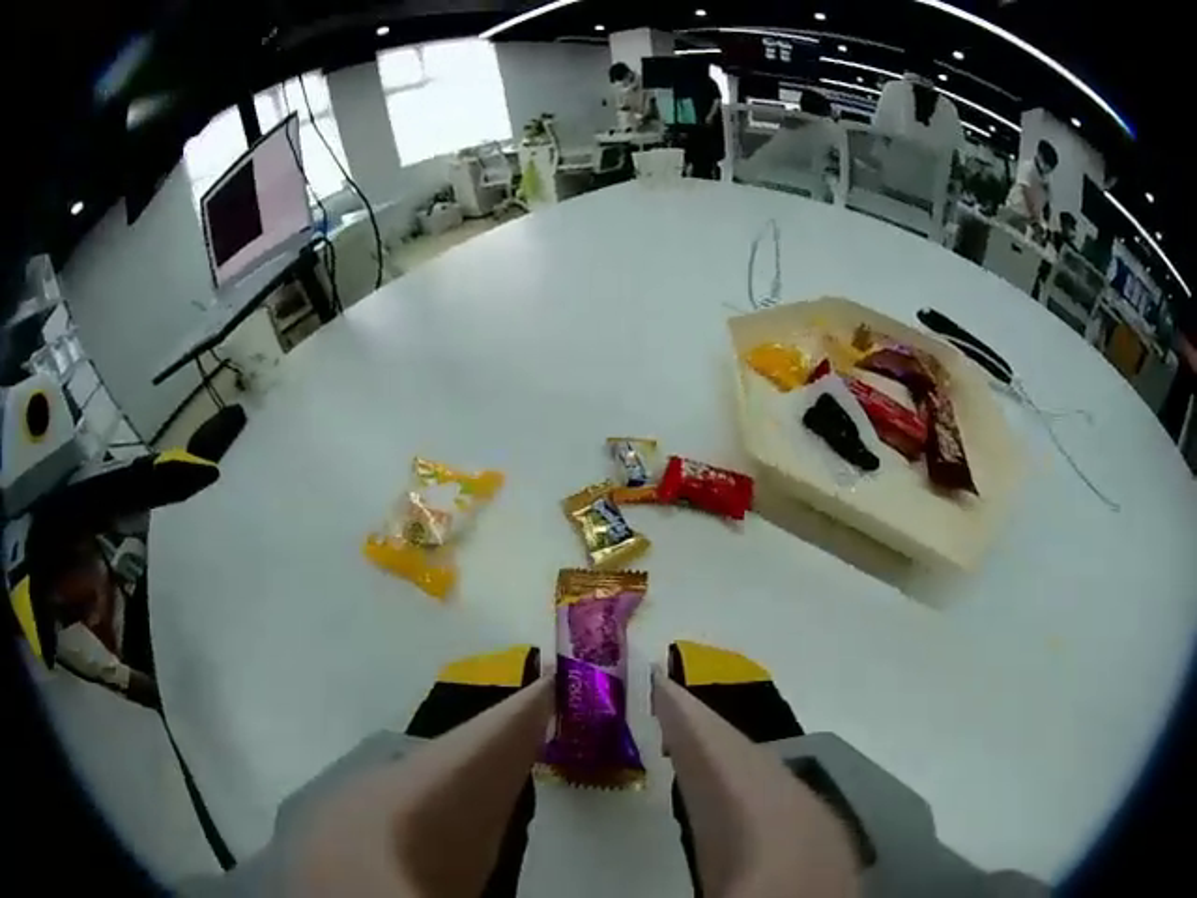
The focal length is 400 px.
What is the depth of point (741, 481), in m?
0.182
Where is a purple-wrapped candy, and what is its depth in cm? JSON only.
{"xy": [591, 753], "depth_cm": 9.7}
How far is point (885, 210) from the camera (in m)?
1.019
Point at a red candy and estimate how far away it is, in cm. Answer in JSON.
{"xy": [707, 487], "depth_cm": 17.6}
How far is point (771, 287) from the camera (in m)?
0.328
